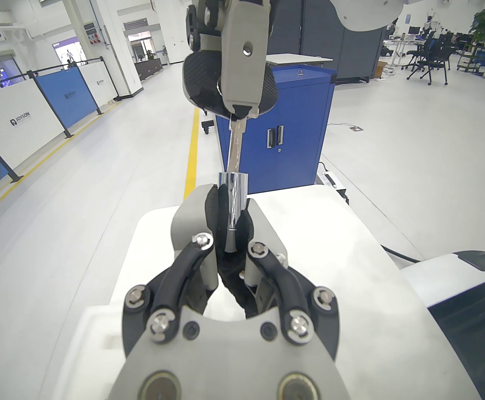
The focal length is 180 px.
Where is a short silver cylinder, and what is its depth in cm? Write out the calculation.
Position in the image: (235, 181)
Edges: (233, 172), (233, 252)
Size in pixels = 252 - 172 = 80 px
Actual size: about 4.8 cm
Depth = focal length * actual size / size in pixels = 180 * 4.8 / 80 = 10.8 cm
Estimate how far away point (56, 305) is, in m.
0.966
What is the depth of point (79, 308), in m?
0.944
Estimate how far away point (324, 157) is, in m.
1.846
